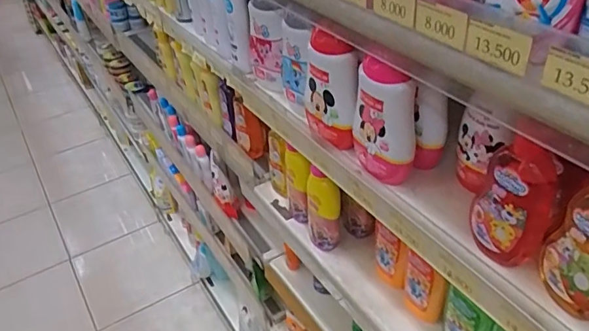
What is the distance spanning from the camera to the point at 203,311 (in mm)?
1651

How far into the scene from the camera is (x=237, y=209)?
3.859 ft

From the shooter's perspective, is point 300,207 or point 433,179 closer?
point 433,179

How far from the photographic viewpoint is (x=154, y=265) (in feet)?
6.26

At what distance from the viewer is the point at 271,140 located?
860mm

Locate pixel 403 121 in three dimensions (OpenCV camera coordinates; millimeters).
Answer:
(117, -47, 534)

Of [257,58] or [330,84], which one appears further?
[257,58]

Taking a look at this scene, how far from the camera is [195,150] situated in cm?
121.2

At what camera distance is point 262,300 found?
118.9cm

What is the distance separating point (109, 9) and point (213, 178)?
803 mm

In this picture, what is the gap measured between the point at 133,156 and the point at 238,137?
4.636ft

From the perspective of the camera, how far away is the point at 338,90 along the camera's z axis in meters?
0.60

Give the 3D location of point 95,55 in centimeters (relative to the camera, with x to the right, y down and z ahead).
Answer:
(-77.6, -43.0, 194.2)

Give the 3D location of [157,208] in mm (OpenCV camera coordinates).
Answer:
(-535, 167, 1945)

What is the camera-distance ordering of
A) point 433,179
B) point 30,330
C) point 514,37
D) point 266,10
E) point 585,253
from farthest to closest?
1. point 30,330
2. point 266,10
3. point 433,179
4. point 585,253
5. point 514,37

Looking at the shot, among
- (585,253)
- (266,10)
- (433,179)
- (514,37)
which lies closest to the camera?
(514,37)

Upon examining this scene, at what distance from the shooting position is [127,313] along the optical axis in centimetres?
174.5

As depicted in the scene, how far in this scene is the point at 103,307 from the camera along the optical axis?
5.887 feet

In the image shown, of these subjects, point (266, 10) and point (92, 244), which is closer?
point (266, 10)

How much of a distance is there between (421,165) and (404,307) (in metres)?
0.22

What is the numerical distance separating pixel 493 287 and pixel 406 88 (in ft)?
0.69

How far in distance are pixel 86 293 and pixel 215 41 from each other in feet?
4.43

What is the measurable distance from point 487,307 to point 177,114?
982mm
